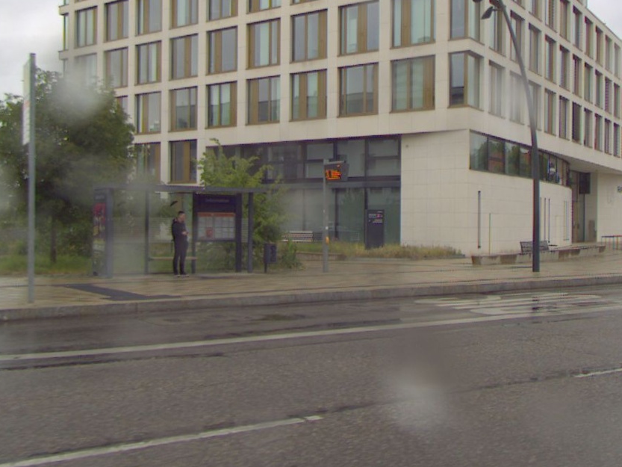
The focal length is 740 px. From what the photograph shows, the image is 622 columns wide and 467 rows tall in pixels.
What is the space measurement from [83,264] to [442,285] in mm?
11105

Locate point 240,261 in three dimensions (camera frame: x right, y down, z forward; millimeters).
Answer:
(-2300, 853, 23618)

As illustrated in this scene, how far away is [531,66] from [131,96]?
2608cm

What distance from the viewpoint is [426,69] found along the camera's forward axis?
1493 inches

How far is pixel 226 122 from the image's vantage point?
44.9 meters

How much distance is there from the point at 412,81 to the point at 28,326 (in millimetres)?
30932

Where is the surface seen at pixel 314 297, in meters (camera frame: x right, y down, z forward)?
(0.06, 1.09, 13.19)

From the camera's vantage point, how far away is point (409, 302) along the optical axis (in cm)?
1193

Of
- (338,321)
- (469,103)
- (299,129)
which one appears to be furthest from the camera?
(299,129)

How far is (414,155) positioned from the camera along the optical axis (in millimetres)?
38637

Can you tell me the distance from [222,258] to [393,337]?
15.2 meters

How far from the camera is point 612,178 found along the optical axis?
234ft

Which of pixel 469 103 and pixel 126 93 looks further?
pixel 126 93

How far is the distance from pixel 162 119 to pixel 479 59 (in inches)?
827

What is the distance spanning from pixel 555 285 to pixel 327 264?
27.6 feet

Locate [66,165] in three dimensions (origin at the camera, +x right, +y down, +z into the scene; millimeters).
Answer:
(-7079, -1894, 20886)

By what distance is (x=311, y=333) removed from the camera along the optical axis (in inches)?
359

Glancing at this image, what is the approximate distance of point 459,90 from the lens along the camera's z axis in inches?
1449

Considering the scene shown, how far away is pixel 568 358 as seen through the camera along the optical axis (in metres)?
7.74

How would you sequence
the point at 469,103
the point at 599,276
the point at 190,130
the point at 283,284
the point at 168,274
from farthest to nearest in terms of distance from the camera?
the point at 190,130 > the point at 469,103 > the point at 168,274 > the point at 599,276 > the point at 283,284

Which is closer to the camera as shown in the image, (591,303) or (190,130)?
(591,303)

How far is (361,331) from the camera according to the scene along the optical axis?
9271mm

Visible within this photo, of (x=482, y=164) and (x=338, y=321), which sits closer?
(x=338, y=321)
